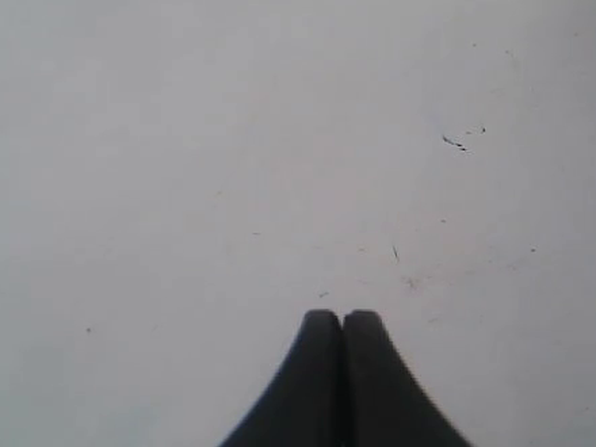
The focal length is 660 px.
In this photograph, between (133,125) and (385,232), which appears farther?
(133,125)

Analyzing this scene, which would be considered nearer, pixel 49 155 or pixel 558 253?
pixel 558 253

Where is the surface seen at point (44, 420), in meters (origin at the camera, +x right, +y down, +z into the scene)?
(-0.095, 0.074, 0.265)

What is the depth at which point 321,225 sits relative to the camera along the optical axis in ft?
1.025

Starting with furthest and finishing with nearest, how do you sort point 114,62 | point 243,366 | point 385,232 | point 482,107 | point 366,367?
point 114,62 → point 482,107 → point 385,232 → point 243,366 → point 366,367

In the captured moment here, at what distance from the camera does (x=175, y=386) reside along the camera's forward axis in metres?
0.261

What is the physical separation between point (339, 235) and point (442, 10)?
19.1cm

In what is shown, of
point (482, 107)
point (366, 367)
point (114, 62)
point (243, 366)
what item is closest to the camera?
point (366, 367)

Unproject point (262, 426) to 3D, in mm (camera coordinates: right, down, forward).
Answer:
(-4, 24, 82)

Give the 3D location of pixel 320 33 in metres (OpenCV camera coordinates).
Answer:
(0.014, -0.122, 0.419)

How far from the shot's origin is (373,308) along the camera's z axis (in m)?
0.223

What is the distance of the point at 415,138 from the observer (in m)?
0.343

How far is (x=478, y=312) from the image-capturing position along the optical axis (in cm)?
26.5

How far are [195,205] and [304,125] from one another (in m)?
0.076

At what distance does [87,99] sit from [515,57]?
0.256m

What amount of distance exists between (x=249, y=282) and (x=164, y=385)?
2.23 inches

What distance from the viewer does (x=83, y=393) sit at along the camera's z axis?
267 millimetres

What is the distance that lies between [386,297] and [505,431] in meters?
0.070

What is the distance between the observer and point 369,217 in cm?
31.1

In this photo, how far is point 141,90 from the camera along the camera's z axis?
0.408 metres

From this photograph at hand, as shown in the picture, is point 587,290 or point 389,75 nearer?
point 587,290

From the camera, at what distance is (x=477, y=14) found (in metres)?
0.404

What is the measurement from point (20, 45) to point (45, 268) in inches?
8.42
